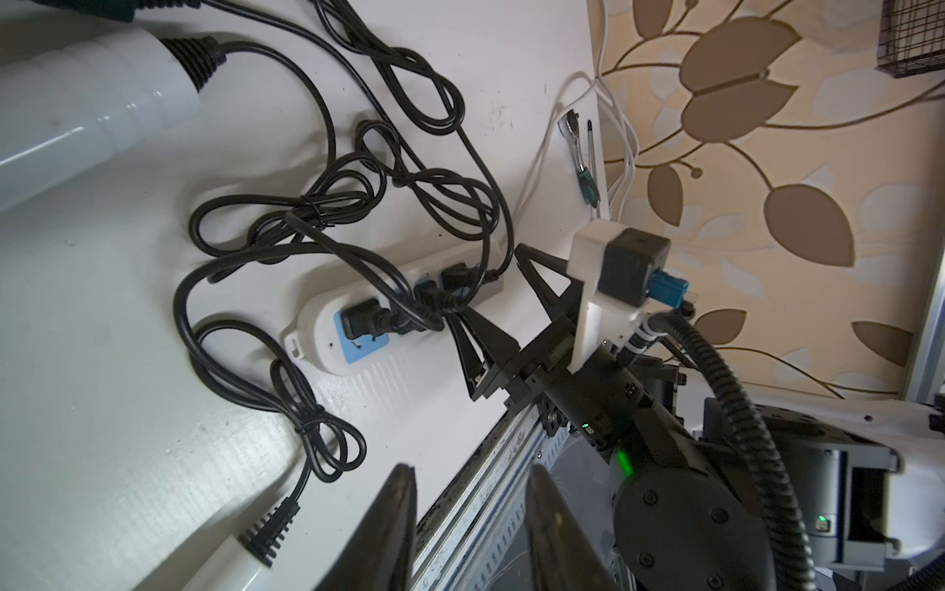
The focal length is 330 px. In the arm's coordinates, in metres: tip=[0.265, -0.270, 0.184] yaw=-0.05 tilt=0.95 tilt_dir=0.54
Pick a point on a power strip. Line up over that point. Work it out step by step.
Power strip: pixel (316, 343)
Where the gripper would land: (272, 383)
Gap right in the picture ≈ 0.019 m
Gap up in the picture ≈ 0.022 m
Picture right, in the arm's axes = (cos(yaw), sin(yaw)) = (cos(-0.05), sin(-0.05)) = (0.999, -0.050)
Picture up, in the arm's axes = (-sin(yaw), cos(yaw)) = (0.050, 0.999)
Move = gap right × picture right + gap up × picture up = 0.019 × (0.999, -0.050) + 0.022 × (0.050, 0.999) = (0.020, 0.021) m
Goal = tip + move = (0.265, -0.270) + (0.020, 0.021) = (0.285, -0.249) m
Distance to move = √(0.020² + 0.021²) = 0.029 m
Lined up already (within 0.02 m)? 0.029 ≥ 0.02, so no
